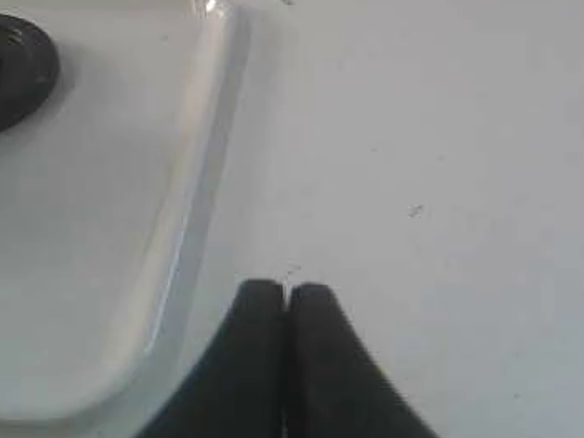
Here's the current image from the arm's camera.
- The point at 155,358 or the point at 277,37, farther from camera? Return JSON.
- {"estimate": "point at 277,37"}
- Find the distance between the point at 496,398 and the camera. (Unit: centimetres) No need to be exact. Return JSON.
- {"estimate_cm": 26}
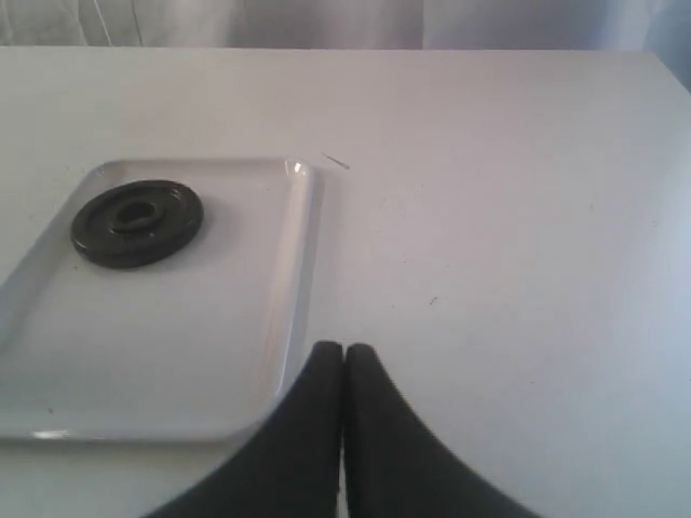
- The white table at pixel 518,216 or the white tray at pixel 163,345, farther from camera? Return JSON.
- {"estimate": "white table"}
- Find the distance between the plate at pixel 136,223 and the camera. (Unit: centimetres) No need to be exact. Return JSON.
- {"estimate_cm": 37}
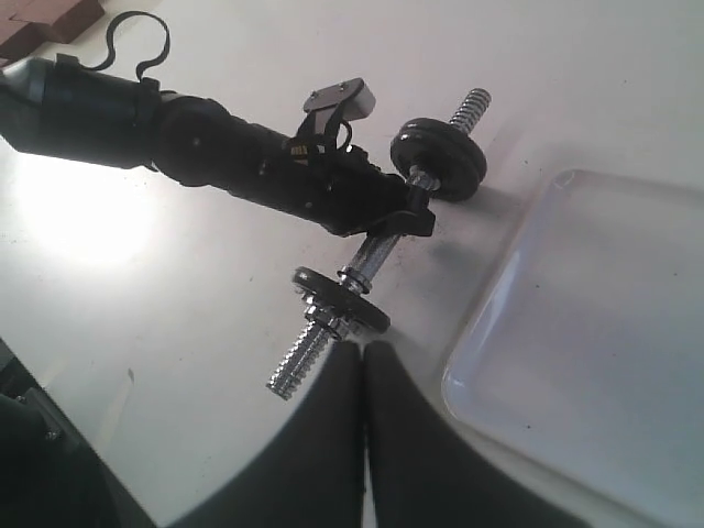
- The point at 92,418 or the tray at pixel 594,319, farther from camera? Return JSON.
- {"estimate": "point at 92,418"}
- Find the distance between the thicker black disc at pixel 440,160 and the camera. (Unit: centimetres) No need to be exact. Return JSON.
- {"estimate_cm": 46}
